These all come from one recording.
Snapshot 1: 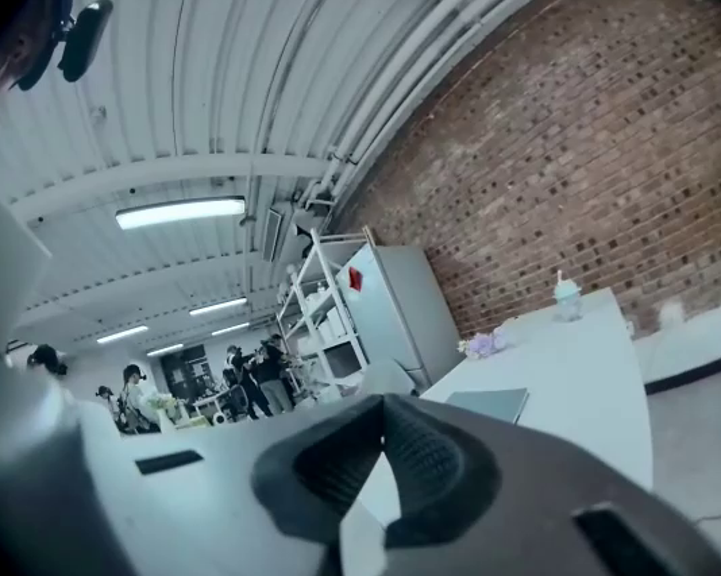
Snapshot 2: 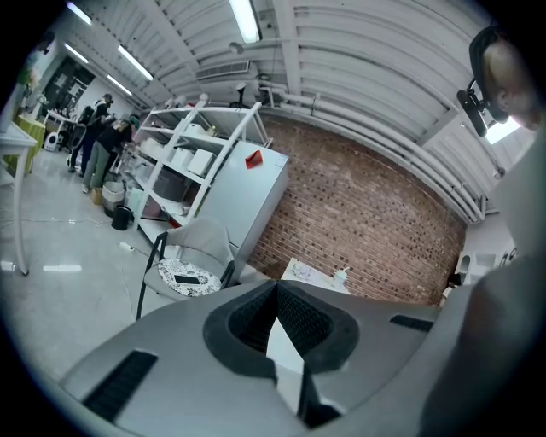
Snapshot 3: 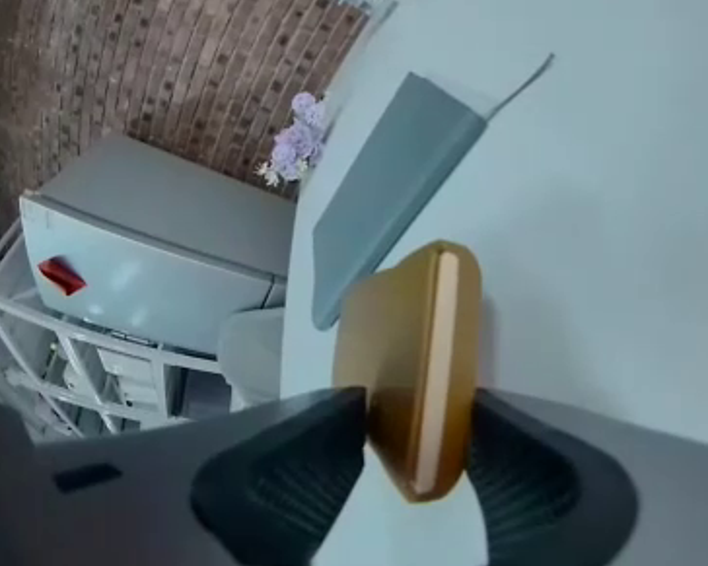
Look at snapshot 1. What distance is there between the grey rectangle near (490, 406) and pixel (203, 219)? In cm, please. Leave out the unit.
318

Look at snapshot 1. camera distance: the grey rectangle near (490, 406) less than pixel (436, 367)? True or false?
true

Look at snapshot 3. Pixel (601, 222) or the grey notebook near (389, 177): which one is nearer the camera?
pixel (601, 222)

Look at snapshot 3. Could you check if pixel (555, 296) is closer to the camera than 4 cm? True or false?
false

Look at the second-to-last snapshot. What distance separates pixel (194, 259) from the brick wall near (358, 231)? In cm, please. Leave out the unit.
187

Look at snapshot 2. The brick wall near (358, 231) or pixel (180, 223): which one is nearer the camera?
pixel (180, 223)

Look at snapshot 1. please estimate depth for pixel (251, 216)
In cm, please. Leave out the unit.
208

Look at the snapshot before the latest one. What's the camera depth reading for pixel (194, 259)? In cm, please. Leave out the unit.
105

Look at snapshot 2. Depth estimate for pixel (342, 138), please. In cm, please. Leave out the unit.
163

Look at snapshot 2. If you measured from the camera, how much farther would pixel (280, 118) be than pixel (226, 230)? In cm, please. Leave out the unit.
80

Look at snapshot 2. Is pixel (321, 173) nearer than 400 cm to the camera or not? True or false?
true

